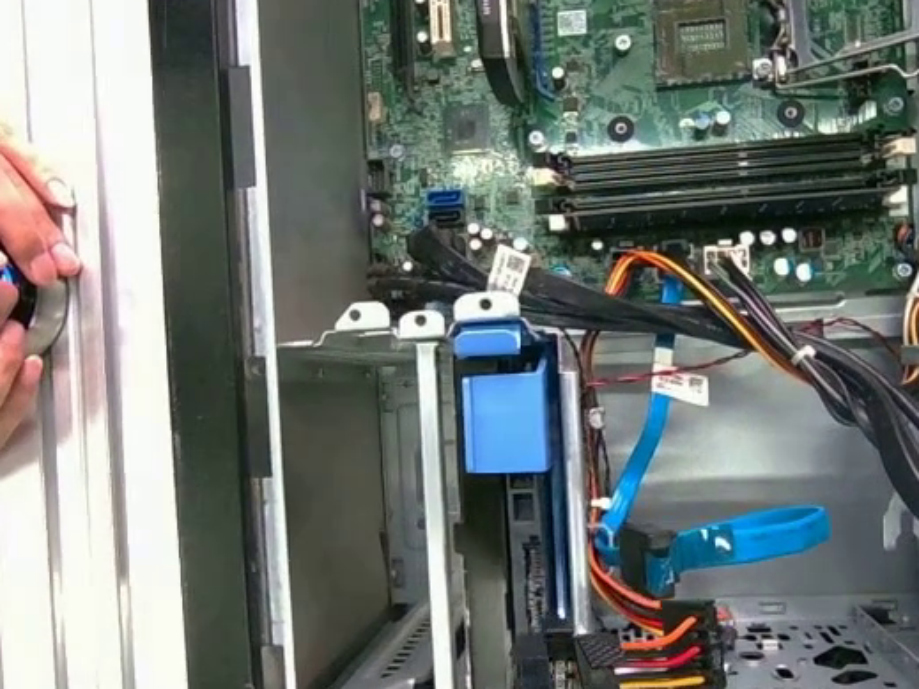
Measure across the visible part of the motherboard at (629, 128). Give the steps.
True span ≈ 24.6 cm
Edge pixels: (367, 128), (911, 128)
Span in the image = 911 − 367 = 544 px
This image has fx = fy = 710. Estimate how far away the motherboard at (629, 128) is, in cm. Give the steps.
Distance = focal length × true span ÷ span in the image = 710 × 24.6 ÷ 544 = 32.1 cm
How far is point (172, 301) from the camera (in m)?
0.181
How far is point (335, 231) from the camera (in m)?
0.284
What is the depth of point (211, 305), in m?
0.179
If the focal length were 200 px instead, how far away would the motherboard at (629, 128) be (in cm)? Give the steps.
Distance = focal length × true span ÷ span in the image = 200 × 24.6 ÷ 544 = 9.0 cm
